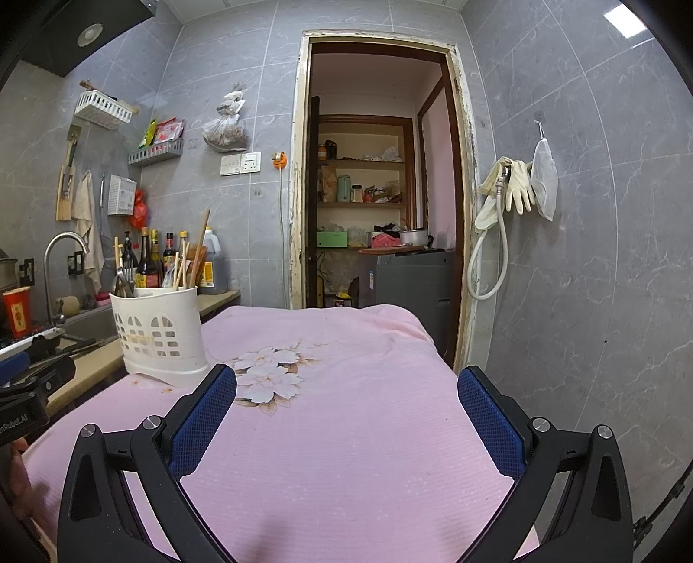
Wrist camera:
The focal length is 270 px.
Q1. Can you tell how far the spot at pixel (310,380) is from the camera?
A1. 0.34 m

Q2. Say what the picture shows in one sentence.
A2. The picture shows a gray-tiled kitchen with a pink-covered table, a white holder of utensils, and an open doorway leading to a room with shelves, seen from behind two gripper jaws.

Q3. Of the spot at pixel (383,293) and the cloth located at (347,433), is the latter farther from the camera? Return a boolean.
A3. false

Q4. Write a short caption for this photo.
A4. Gripper over a pink kitchen table

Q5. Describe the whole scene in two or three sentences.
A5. A table covered with a pink floral cloth stands in a kitchen with gray tiled walls, and a white utensil holder full of chopsticks and other utensils sits on it. To the left are a sink, a counter with bottles, and items hanging on the wall, while gloves and a hose hang on the right. An open doorway at the back shows shelves and a dark gray appliance or cabinet in the next room, and two black and blue gripper jaws are in the foreground.

Q6. When you look at this photo, can you tell me which of the two, the spot at pixel (426,112) or the holder located at (158,338), is positioned farther away from the camera that took it?
A6. the spot at pixel (426,112)

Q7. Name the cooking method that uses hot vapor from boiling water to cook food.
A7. Steaming

